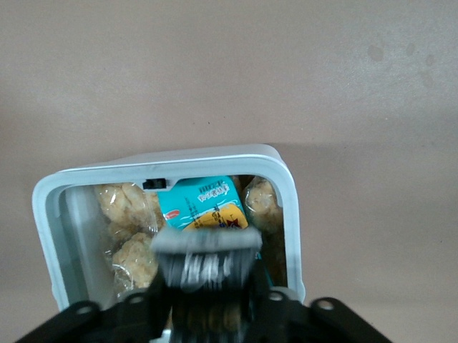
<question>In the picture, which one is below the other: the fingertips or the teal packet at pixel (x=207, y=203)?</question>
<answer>In the picture, the fingertips are below the teal packet at pixel (x=207, y=203).</answer>
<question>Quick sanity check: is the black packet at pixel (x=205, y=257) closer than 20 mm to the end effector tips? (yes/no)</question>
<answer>no</answer>
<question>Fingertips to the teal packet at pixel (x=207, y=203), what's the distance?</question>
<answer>The fingertips are 0.04 m from the teal packet at pixel (x=207, y=203).</answer>
